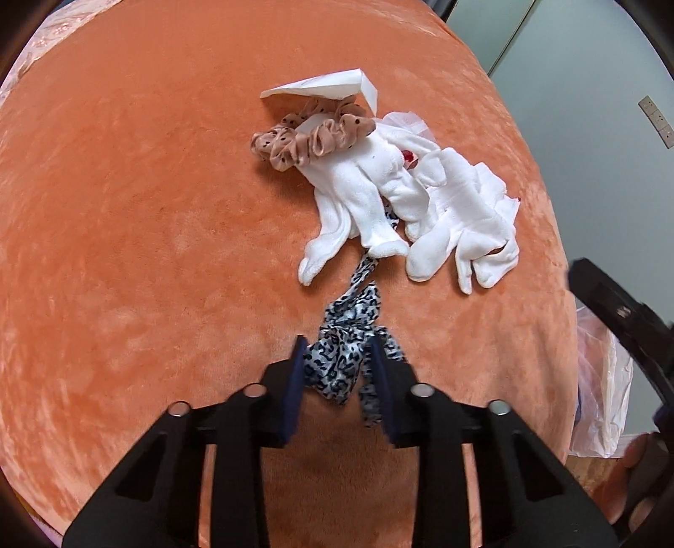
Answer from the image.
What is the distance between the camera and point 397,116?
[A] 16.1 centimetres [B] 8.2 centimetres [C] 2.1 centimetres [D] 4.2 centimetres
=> A
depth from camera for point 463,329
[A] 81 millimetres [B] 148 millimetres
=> B
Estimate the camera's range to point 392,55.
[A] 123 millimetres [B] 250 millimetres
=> B
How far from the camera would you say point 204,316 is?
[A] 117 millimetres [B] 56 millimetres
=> A
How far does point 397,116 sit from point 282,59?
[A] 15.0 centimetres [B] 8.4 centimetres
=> A
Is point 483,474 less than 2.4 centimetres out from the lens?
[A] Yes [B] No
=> B
